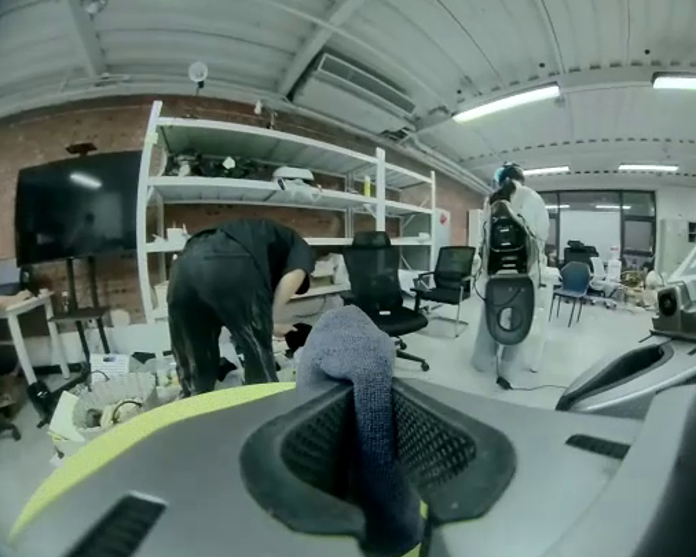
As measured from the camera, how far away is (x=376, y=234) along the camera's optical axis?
193.0 cm

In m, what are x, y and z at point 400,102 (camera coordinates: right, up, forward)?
(0.588, 2.117, 1.998)

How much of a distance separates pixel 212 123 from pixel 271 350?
5.243 ft

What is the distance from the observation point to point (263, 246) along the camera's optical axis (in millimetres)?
761

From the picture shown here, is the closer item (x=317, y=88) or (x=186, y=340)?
(x=186, y=340)

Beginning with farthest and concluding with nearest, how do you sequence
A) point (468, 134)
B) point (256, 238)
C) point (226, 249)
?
point (468, 134), point (256, 238), point (226, 249)

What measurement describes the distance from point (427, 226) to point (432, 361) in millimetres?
2019

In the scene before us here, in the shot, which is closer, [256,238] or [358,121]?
[256,238]

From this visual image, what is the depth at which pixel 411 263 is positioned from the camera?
3.231 meters

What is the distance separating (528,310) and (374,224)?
2.314 meters

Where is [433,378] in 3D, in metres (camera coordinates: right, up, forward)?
(0.650, -0.782, 1.432)

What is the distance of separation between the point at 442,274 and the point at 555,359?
1.584 m

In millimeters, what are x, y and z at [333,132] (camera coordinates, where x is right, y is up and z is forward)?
(-225, 1939, 2452)

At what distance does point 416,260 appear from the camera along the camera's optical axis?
3.173m

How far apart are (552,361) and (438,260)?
177.5cm

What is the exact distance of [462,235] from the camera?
4626 mm

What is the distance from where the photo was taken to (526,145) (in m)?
2.722

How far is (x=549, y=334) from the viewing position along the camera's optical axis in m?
1.792

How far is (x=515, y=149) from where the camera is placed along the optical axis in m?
2.987

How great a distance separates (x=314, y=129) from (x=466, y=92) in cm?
200.6

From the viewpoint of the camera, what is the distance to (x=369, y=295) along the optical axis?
5.966ft

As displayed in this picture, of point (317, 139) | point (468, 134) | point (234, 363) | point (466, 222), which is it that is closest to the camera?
point (234, 363)

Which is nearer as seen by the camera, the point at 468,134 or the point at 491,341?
the point at 491,341
